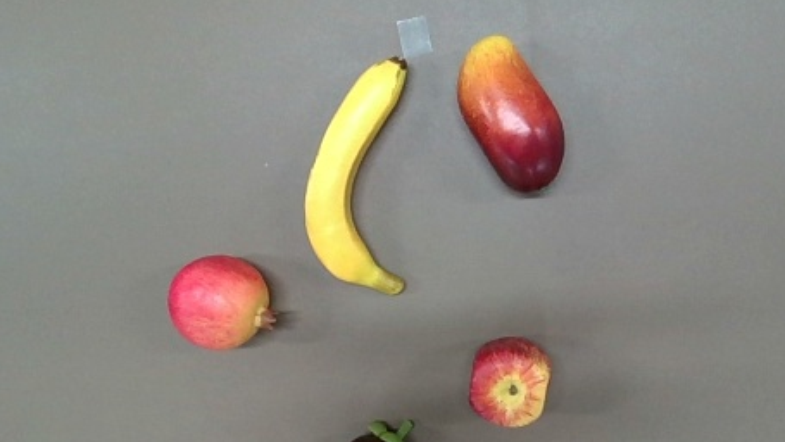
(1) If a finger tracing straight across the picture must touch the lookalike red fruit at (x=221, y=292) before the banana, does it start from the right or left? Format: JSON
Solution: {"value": "left"}
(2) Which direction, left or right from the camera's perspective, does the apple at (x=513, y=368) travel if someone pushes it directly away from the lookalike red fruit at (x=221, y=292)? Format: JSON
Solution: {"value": "right"}
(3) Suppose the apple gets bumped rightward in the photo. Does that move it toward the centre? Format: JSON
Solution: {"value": "no"}
